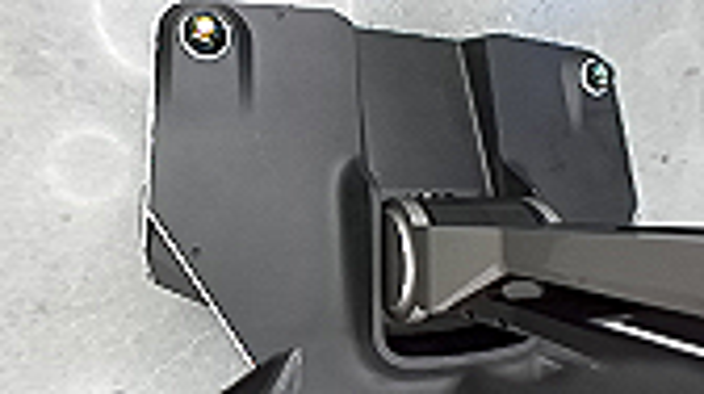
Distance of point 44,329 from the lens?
Roughly 617 millimetres.

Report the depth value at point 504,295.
Roughly 299 millimetres.

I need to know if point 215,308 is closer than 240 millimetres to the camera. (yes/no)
No.

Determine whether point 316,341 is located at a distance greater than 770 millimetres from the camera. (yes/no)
No.

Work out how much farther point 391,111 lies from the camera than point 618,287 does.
Roughly 307 millimetres.

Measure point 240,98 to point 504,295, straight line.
Roughly 327 millimetres.

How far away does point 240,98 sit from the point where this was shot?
Roughly 416 millimetres.

